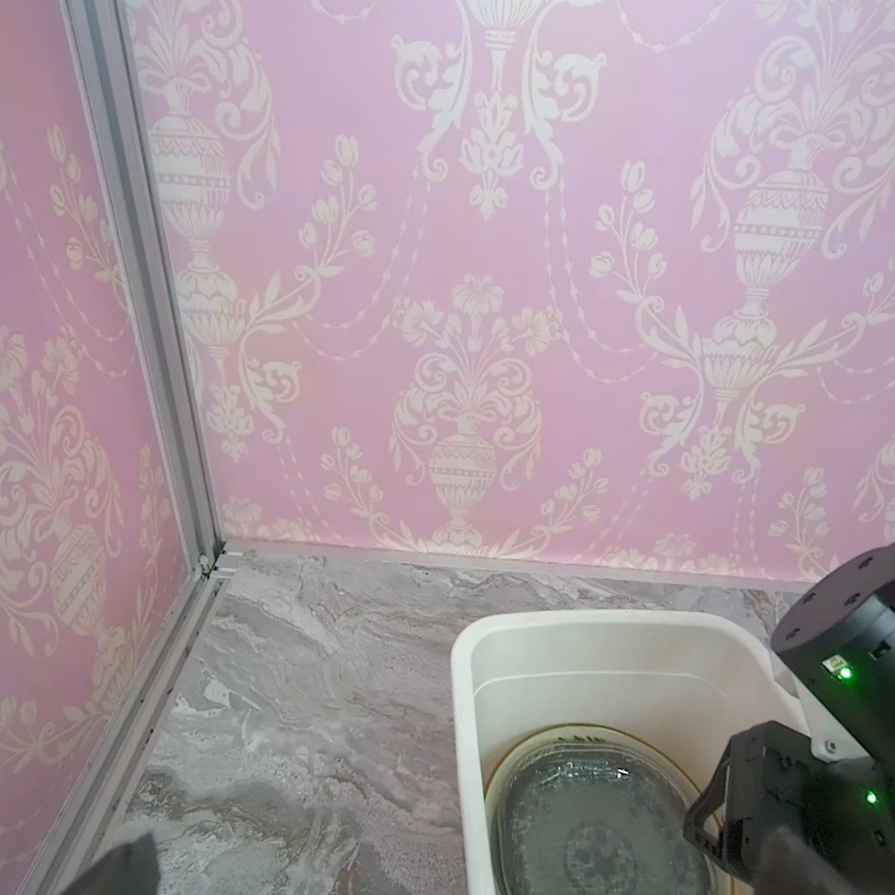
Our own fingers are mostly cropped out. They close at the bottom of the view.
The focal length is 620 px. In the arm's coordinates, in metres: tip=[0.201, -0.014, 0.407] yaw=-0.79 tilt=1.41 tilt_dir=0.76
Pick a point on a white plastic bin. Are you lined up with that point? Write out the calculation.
White plastic bin: at (656, 674)
Going straight down, the gripper lands: below the picture
Gap right in the picture ≈ 0.189 m
Gap up in the picture ≈ 0.279 m
Picture right, in the arm's axes = (cos(yaw), sin(yaw)) = (cos(-0.79), sin(-0.79)) = (0.704, -0.710)
Picture up, in the arm's axes = (-sin(yaw), cos(yaw)) = (0.710, 0.704)
Move = gap right × picture right + gap up × picture up = 0.189 × (0.704, -0.710) + 0.279 × (0.710, 0.704) = (0.331, 0.062) m
New position = tip + move = (0.201, -0.014) + (0.331, 0.062) = (0.532, 0.048) m
Distance to move = √(0.331² + 0.062²) = 0.337 m
Lined up (within 0.02 m)? 0.337 ≥ 0.02, so no
